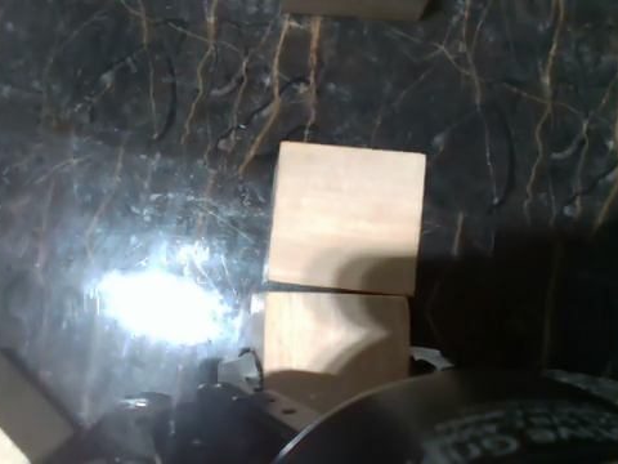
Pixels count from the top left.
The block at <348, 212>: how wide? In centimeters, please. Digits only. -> 5.0
